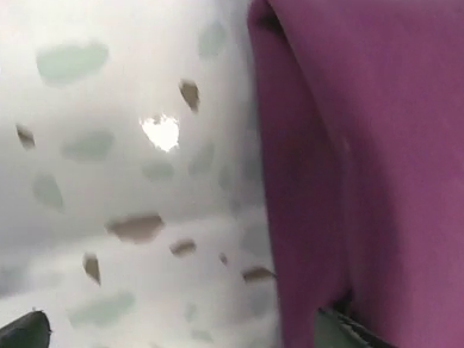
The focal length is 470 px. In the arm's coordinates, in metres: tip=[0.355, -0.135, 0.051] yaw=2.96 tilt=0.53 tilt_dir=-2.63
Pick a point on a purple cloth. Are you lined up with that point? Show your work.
Purple cloth: at (420, 112)
Where the gripper would land: (144, 259)
Gap right in the picture ≈ 0.067 m
Gap up in the picture ≈ 0.061 m
Picture right, in the arm's axes = (cos(yaw), sin(yaw)) = (cos(2.96), sin(2.96)) = (-0.984, 0.181)
Picture up, in the arm's axes = (-sin(yaw), cos(yaw)) = (-0.181, -0.984)
Move = gap right * picture right + gap up * picture up = 0.067 * (-0.984, 0.181) + 0.061 * (-0.181, -0.984) = (-0.077, -0.048) m
Goal = tip + move = (0.355, -0.135) + (-0.077, -0.048) = (0.278, -0.183) m
Distance to move = sqrt((-0.077)^2 + (-0.048)^2) = 0.091 m
Lined up (within 0.02 m)? 0.091 >= 0.02, so no
